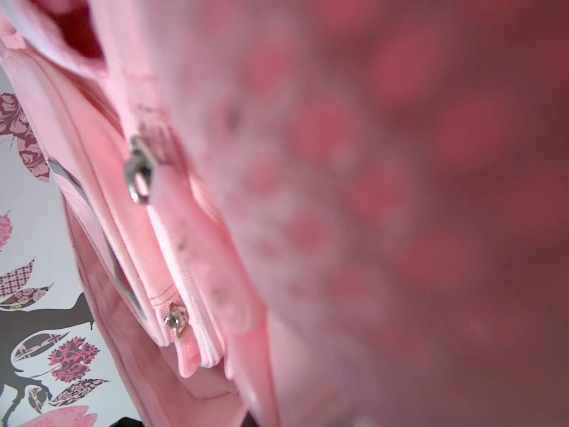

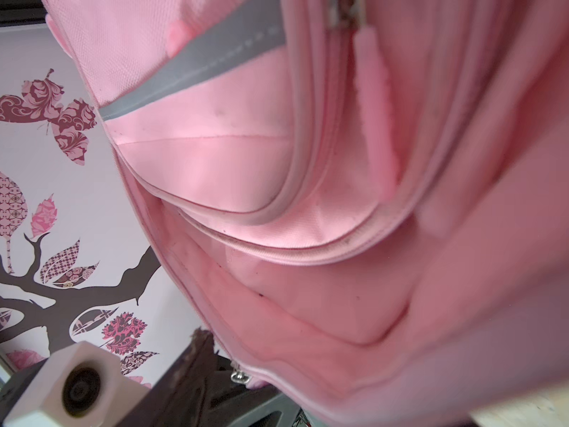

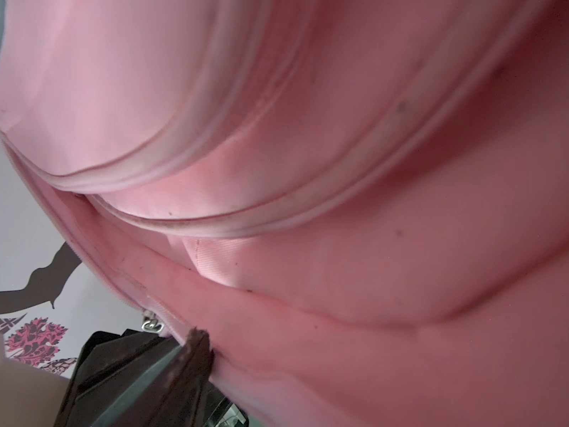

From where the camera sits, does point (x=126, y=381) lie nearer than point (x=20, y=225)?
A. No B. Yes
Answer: B. Yes
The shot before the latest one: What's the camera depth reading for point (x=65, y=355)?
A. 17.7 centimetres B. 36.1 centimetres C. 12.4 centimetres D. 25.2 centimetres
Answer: C. 12.4 centimetres
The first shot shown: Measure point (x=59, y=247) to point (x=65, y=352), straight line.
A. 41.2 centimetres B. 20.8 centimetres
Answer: B. 20.8 centimetres
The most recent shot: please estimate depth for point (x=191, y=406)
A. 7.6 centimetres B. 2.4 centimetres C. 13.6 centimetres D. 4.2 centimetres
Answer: A. 7.6 centimetres
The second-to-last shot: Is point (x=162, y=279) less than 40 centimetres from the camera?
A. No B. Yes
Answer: A. No
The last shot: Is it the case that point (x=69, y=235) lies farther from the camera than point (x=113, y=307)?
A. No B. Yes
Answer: A. No
